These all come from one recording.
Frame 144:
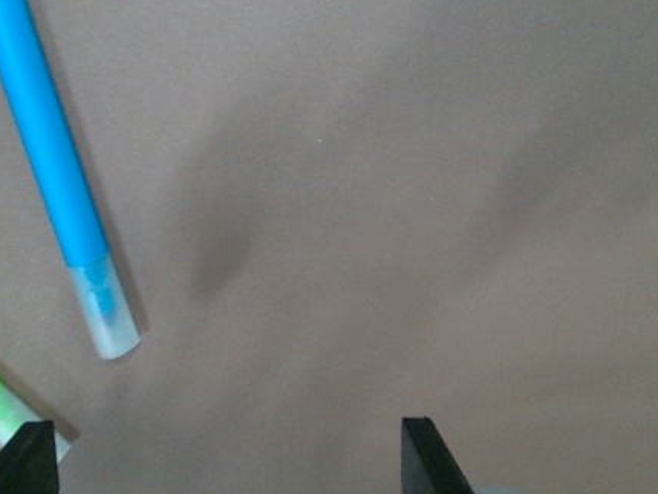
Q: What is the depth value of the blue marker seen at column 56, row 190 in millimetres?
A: approximately 183 mm
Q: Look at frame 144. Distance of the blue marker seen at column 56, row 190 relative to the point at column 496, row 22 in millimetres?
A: approximately 156 mm
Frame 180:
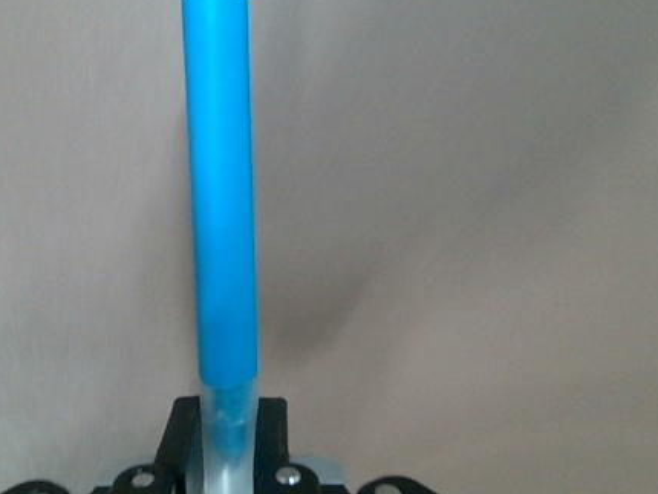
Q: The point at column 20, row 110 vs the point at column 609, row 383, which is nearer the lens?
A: the point at column 20, row 110
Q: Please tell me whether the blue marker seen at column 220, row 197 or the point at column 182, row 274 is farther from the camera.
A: the point at column 182, row 274
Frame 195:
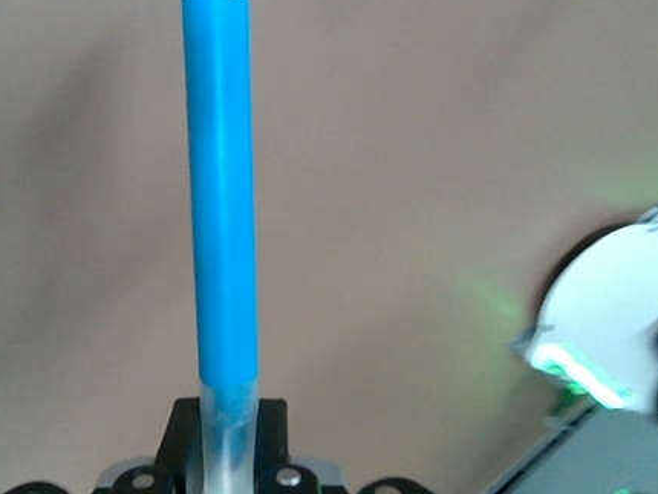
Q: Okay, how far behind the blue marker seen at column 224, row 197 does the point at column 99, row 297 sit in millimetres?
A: approximately 225 mm
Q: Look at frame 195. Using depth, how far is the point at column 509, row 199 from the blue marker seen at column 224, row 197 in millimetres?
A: approximately 379 mm
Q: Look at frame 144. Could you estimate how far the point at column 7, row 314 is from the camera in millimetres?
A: approximately 206 mm
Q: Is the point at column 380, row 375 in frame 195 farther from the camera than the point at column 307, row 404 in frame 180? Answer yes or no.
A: yes
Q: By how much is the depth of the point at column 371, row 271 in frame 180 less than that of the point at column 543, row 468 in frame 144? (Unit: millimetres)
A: 45 mm
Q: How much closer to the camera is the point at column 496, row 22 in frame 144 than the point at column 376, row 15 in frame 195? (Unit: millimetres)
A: 137 mm
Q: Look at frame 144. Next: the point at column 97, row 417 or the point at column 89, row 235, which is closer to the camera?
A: the point at column 89, row 235
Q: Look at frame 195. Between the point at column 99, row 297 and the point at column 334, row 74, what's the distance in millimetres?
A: approximately 196 mm
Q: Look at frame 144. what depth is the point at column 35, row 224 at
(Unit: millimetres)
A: approximately 198 mm
